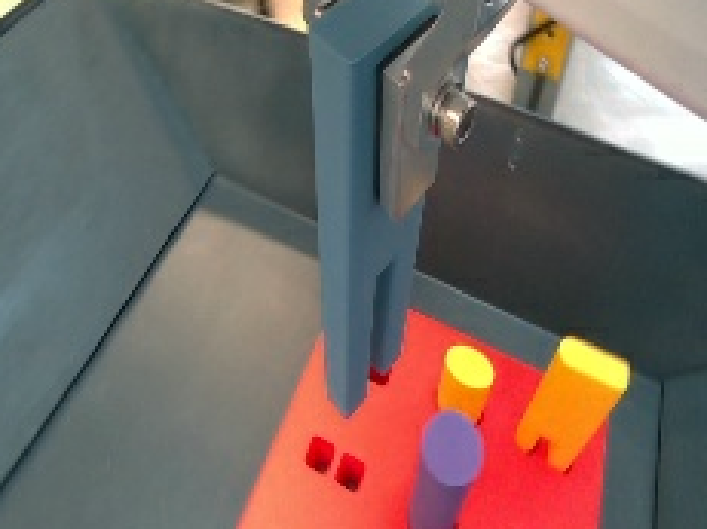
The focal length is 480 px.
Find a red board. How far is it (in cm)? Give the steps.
Location: (329, 499)
Endpoints: (261, 478), (601, 478)
Size in pixels = 601 - 261 = 340 px
Actual size ~ 24.9 cm
Depth = focal length * actual size / size in pixels = 480 * 24.9 / 340 = 35.2 cm
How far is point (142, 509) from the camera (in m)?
0.385
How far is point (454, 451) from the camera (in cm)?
25.6
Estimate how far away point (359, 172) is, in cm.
13.4
